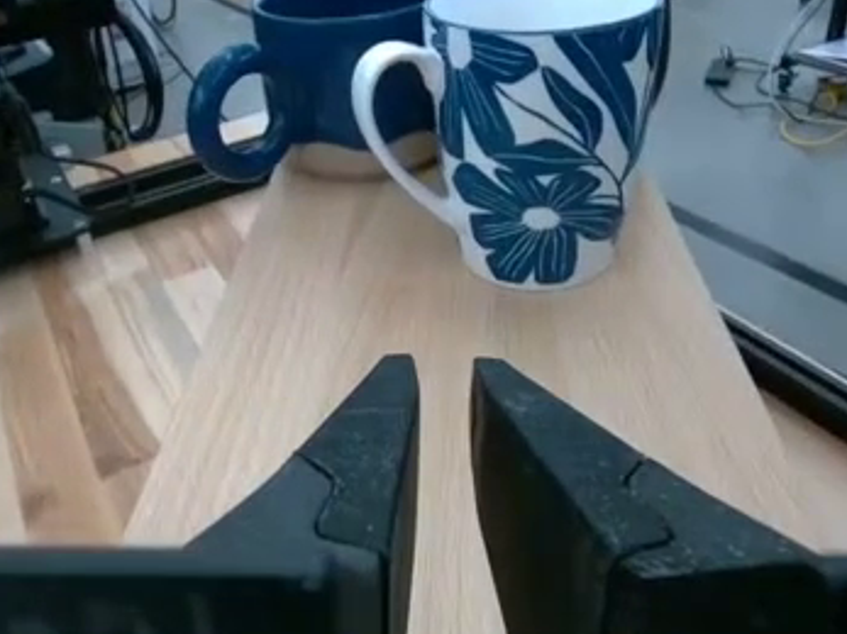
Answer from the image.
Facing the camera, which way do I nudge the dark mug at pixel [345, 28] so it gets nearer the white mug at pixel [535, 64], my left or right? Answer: left
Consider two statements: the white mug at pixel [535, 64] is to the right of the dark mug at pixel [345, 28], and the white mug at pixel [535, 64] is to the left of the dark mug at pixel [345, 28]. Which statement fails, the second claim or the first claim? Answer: the second claim
